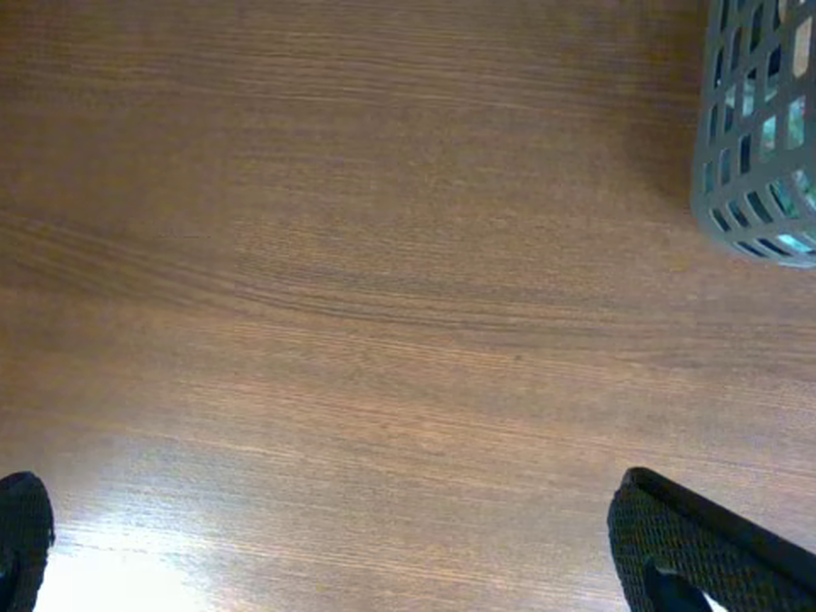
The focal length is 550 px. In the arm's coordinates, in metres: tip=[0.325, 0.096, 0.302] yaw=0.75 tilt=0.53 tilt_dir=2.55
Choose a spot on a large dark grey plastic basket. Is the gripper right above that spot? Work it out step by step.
Large dark grey plastic basket: at (791, 194)
Where the gripper would land: (401, 378)
Offset right in the image ~ 0.182 m
Offset up in the image ~ 0.096 m
Image right, in the arm's axes = (cos(yaw), sin(yaw)) = (cos(0.75), sin(0.75)) = (0.732, 0.682)
Image up, in the arm's axes = (-sin(yaw), cos(yaw)) = (-0.682, 0.732)
Move = offset right * image right + offset up * image up = 0.182 * (0.732, 0.682) + 0.096 * (-0.682, 0.732) = (0.068, 0.194) m
New position = tip + move = (0.325, 0.096) + (0.068, 0.194) = (0.393, 0.290) m
Distance to move = sqrt(0.068**2 + 0.194**2) = 0.206 m
Lined up (within 0.02 m)? 0.206 >= 0.02, so no
